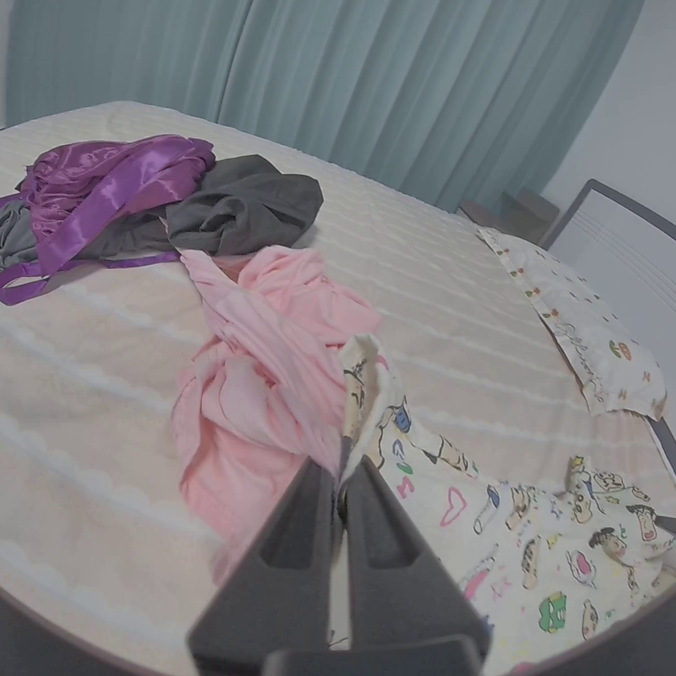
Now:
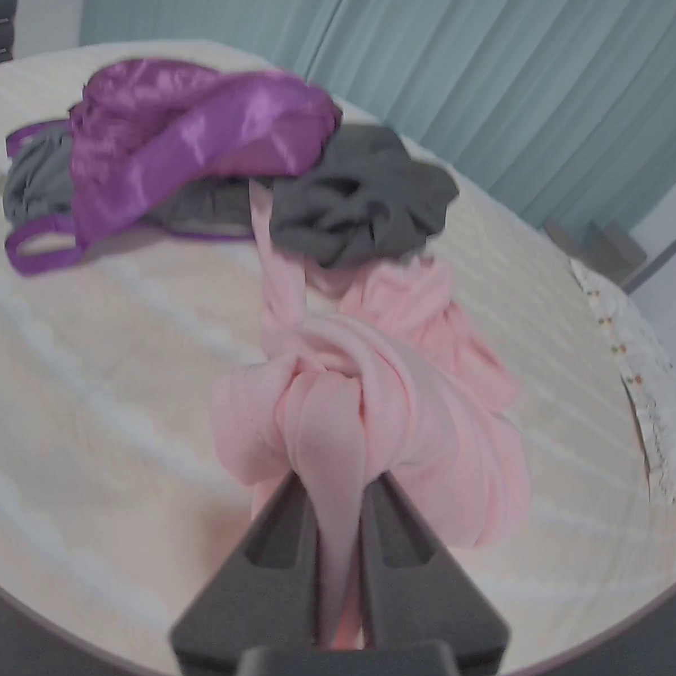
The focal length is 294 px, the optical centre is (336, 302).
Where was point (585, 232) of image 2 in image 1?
[500, 203]
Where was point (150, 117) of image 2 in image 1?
[79, 185]
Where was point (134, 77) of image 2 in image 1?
[65, 160]
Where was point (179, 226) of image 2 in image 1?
[111, 256]
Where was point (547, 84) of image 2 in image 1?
[432, 79]
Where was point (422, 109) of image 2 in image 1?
[325, 127]
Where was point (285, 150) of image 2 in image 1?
[169, 188]
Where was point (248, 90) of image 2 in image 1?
[142, 154]
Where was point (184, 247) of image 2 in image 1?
[116, 270]
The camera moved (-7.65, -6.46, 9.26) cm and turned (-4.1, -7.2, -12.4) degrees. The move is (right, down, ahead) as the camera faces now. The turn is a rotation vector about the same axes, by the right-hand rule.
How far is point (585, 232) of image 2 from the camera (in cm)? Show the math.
Same point in image 1: (500, 203)
Lens distortion: too large to triangulate
Estimated depth ≈ 117.6 cm
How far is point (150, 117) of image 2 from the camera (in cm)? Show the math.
Same point in image 1: (79, 185)
Lens distortion: too large to triangulate
Estimated depth ≈ 16.4 cm
